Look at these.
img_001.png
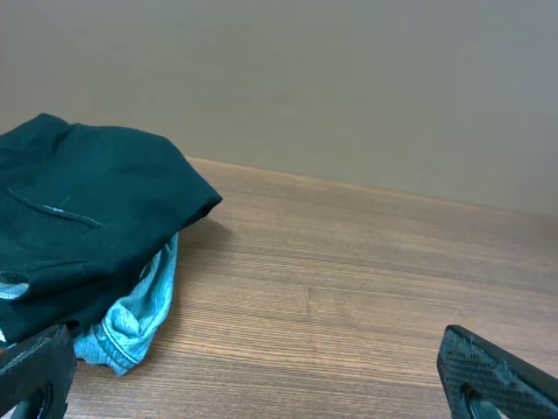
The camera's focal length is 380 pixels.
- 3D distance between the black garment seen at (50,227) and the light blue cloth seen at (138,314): 106 mm.
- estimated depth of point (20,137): 387 mm.
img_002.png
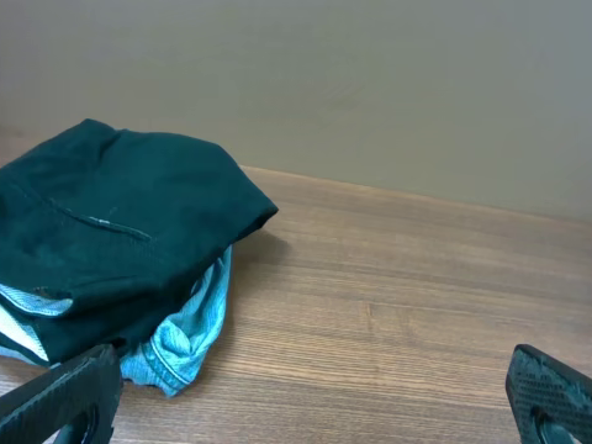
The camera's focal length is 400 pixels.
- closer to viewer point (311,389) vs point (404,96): Point (311,389).
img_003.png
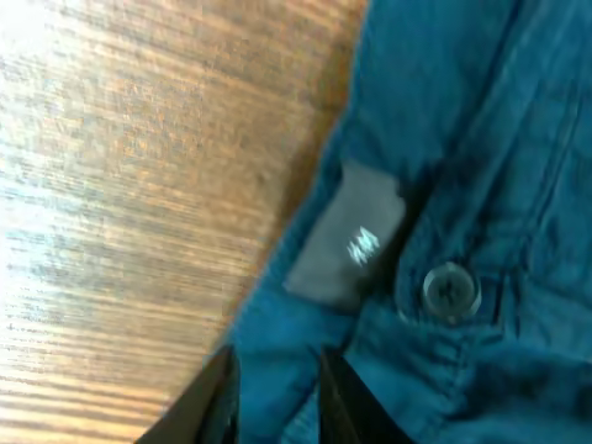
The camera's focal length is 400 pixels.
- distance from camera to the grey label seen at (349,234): 117 mm.
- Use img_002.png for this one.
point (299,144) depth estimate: 605 mm.
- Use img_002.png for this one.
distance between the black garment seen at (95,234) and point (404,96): 430 mm.
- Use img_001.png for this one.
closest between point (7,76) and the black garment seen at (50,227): The black garment seen at (50,227).
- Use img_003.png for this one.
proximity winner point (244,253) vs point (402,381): Point (244,253).
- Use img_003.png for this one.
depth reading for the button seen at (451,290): 130 mm.
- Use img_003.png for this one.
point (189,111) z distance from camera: 97 mm.
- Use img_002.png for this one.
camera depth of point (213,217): 339 mm.
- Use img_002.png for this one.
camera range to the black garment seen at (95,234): 322 mm.
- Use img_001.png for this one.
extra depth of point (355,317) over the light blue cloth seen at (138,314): 88 mm.
